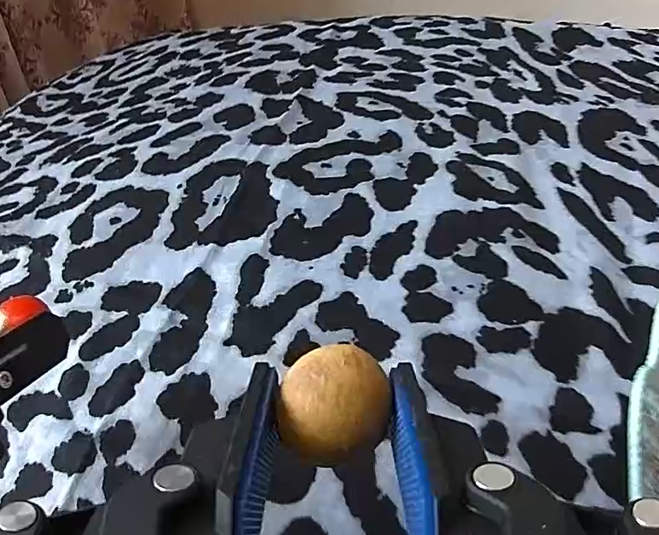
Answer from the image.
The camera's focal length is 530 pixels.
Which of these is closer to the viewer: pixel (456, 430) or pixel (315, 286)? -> pixel (456, 430)
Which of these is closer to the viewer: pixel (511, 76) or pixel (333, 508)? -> pixel (333, 508)
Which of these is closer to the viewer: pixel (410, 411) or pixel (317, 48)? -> pixel (410, 411)
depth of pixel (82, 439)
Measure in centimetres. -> roughly 20.5 cm
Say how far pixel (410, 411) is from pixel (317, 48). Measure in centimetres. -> roughly 40.9 cm
